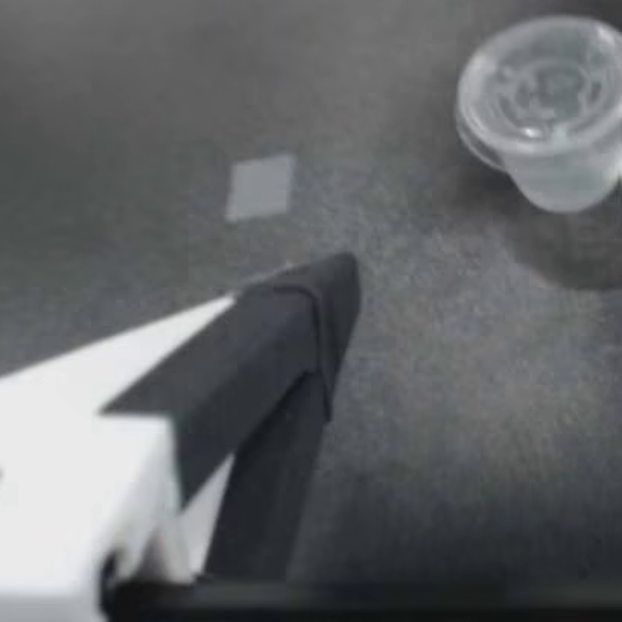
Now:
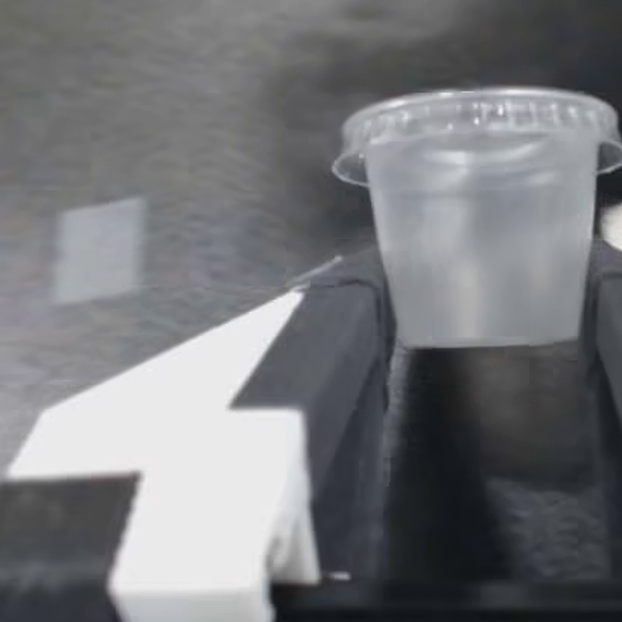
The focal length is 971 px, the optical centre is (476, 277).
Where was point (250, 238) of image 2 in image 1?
[372, 174]
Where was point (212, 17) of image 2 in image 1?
[346, 43]
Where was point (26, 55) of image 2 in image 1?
[210, 69]
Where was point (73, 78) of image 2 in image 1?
[245, 82]
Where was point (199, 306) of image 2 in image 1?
[335, 216]
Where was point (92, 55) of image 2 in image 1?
[258, 68]
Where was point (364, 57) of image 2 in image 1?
[454, 64]
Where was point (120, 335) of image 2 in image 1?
[278, 235]
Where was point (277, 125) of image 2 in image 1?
[392, 106]
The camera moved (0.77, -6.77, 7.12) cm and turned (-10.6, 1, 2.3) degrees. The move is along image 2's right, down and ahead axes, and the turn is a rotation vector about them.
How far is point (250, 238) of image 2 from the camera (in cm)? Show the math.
Match in image 1: (372, 174)
Lens distortion: small
Without the rotation = (372, 174) rotated by (10.6, -1, -2.3) degrees = (343, -9)
Parallax in y = -9 - 238 = -247 px
Pixels from centre = -9 - 277 = -286 px
Depth = (focal length × move down - pixels from centre × move ahead) / parallax = (971 × (-6.77) - (-286) × 7.12) / (-247) = (-6573.67 - (-2036.32)) / (-247) = -4537.35 / (-247) = 18.4 cm
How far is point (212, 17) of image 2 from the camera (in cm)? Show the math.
Match in image 1: (346, 43)
Lens distortion: small
Without the rotation = (346, 43) rotated by (10.6, -1, -2.3) degrees = (306, -153)
Parallax in y = -153 - 17 = -170 px
Pixels from centre = -153 - 277 = -430 px
Depth = (focal length × move down - pixels from centre × move ahead) / parallax = (971 × (-6.77) - (-430) × 7.12) / (-170) = (-6573.67 - (-3061.6)) / (-170) = -3512.07 / (-170) = 20.7 cm
